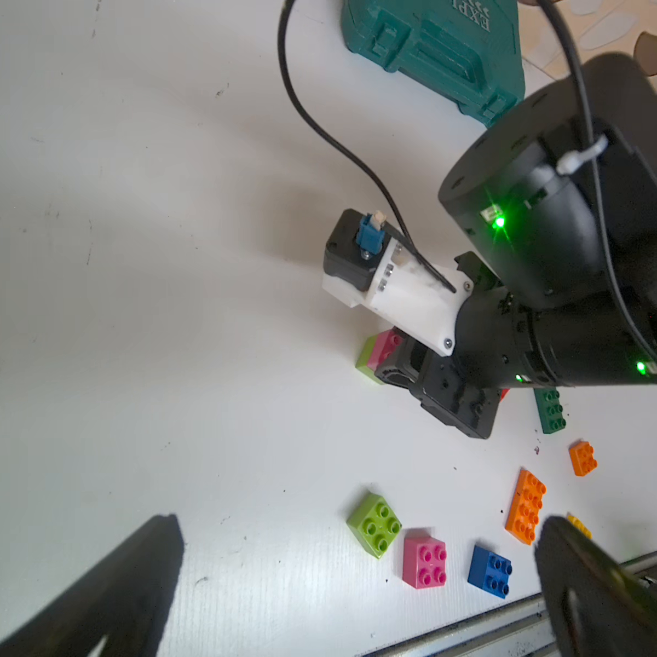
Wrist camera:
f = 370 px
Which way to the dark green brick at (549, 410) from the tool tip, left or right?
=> Right
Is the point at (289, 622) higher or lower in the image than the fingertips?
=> Lower
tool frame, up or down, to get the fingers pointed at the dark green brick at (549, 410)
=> Down
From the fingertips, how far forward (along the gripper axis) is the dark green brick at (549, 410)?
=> About 28.4cm
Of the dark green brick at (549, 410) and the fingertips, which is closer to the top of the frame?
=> The dark green brick at (549, 410)
